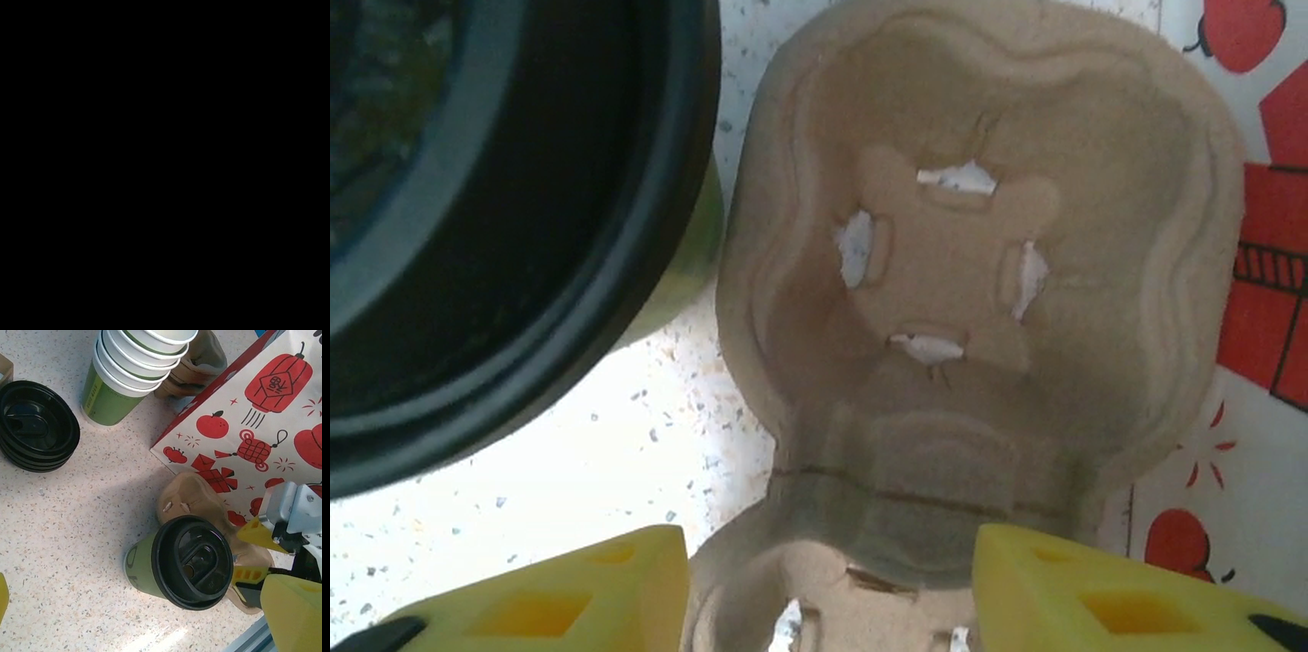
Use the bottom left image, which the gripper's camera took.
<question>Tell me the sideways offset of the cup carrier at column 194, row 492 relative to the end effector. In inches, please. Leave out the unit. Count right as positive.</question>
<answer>3.4</answer>
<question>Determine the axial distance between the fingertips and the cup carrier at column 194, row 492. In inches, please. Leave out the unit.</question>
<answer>10.8</answer>
